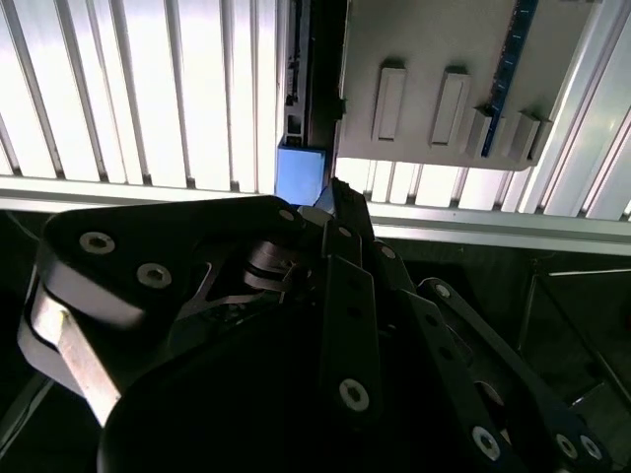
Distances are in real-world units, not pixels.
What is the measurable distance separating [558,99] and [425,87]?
10.6 centimetres

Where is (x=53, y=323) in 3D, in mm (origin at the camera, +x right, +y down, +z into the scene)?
(-54, 19, 80)

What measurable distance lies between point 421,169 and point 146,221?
0.283 m

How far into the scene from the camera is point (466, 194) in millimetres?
347

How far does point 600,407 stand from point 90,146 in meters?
1.802

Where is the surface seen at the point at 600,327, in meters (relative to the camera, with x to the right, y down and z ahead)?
(0.980, 0.323, 1.320)

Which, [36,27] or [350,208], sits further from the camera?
[36,27]

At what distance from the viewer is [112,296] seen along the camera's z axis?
70 mm

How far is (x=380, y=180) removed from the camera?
343 mm

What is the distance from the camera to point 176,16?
28.0 centimetres

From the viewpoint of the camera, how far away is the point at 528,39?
0.271 m

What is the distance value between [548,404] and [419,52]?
252mm

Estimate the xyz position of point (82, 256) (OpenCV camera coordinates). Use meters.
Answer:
(-0.044, 0.004, 0.073)

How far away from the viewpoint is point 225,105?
1.027ft

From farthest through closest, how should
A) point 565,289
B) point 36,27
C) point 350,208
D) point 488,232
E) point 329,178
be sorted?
point 565,289 → point 488,232 → point 36,27 → point 329,178 → point 350,208

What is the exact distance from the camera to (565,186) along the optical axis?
13.33 inches

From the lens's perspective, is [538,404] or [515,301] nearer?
[538,404]

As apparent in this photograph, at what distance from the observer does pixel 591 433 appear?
0.092m

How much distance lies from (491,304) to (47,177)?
4.856 feet

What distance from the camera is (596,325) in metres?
1.315

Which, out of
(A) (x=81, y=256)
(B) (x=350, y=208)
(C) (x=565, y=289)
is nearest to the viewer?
(A) (x=81, y=256)

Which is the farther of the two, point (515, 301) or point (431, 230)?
point (515, 301)

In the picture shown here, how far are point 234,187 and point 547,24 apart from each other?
27.1 centimetres
